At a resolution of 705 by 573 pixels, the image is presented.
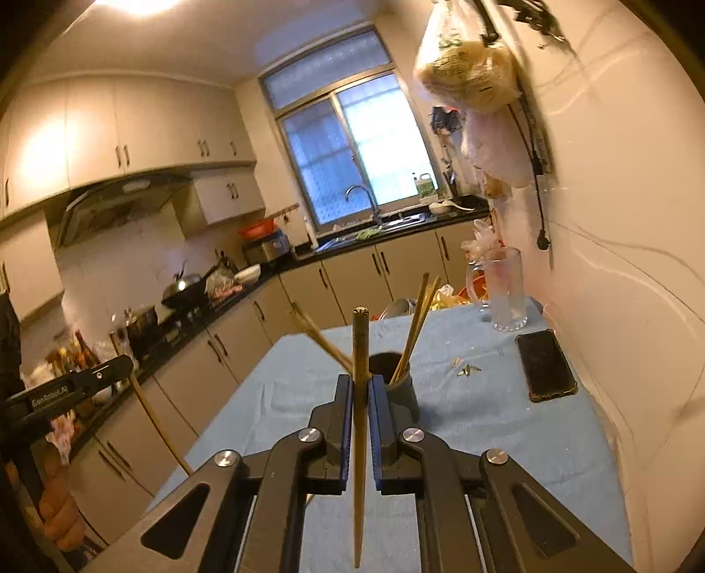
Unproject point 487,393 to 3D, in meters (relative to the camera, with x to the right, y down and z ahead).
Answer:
(0.194, 0.122, 0.358)

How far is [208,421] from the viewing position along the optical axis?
1060 millimetres

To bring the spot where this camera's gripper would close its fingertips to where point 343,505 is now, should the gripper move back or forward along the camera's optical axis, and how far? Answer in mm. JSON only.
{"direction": "forward", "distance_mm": 140}

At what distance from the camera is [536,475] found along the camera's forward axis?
0.693 feet

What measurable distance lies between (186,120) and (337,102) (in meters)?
1.17

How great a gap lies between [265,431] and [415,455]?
0.44 meters

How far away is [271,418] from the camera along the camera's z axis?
18.25 inches

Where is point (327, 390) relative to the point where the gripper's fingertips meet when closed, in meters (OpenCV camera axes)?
(-0.057, 0.114, 0.370)

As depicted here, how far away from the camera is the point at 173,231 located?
1.53 m

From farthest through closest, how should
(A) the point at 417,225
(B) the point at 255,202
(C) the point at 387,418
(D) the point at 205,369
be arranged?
1. (B) the point at 255,202
2. (A) the point at 417,225
3. (D) the point at 205,369
4. (C) the point at 387,418

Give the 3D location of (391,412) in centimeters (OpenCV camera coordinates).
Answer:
(1.3, 3.7, 9.5)

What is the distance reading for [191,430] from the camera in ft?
3.13

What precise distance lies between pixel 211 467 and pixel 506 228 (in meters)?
1.25

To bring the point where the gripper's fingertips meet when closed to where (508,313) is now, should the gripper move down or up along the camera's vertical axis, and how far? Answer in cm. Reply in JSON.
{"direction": "up", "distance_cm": 3.3}

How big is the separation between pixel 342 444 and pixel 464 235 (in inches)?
58.81

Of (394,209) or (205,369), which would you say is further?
(394,209)

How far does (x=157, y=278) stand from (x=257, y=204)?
1.06 metres

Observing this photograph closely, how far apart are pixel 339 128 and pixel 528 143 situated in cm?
184.6

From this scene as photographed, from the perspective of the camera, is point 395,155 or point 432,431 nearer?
point 432,431

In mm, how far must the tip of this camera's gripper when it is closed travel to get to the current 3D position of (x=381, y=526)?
226

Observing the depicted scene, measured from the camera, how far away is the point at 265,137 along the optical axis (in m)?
1.87

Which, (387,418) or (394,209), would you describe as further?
(394,209)

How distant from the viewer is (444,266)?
1.48 meters

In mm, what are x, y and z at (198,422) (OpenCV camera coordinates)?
(-722, 506, 1004)

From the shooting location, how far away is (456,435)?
0.32 m

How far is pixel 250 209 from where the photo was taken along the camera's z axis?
1.97 m

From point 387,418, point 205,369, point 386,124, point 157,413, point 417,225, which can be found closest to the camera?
point 387,418
